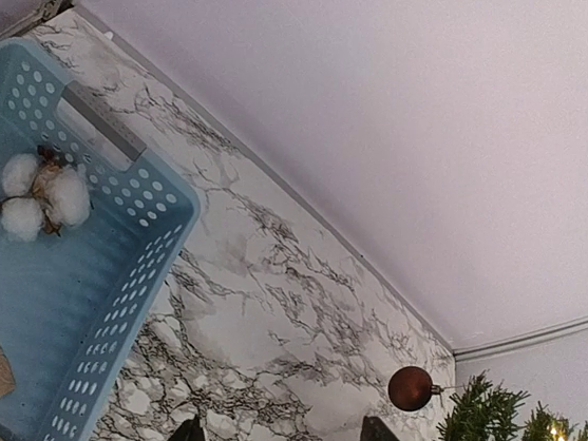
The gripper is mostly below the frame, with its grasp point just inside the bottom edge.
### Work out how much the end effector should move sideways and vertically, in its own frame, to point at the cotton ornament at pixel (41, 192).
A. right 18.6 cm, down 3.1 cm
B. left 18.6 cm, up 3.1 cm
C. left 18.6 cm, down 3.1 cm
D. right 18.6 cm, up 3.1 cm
B

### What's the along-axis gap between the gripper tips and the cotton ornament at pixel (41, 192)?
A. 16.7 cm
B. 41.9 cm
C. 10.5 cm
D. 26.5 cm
A

